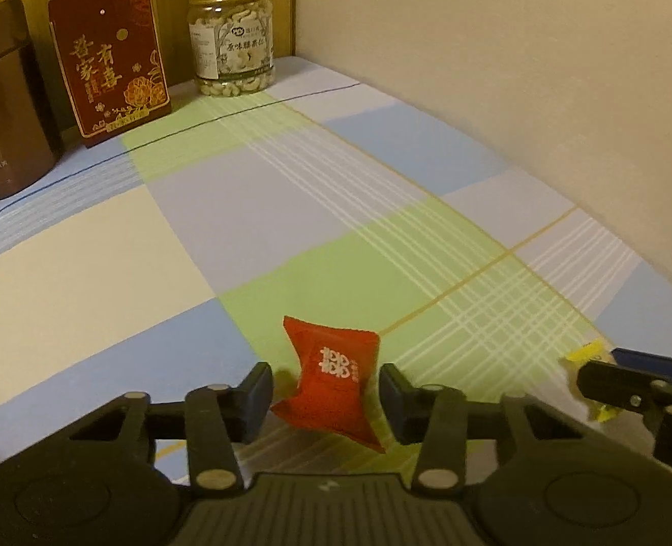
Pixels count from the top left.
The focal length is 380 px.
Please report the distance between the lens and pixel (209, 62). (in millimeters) around 366 mm
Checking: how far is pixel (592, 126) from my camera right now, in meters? around 0.250 m
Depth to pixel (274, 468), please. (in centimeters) around 14.7 cm
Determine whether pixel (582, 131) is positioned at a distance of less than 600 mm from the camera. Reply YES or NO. YES
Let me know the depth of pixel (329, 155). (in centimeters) around 31.3 cm
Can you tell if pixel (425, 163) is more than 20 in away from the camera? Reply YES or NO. NO
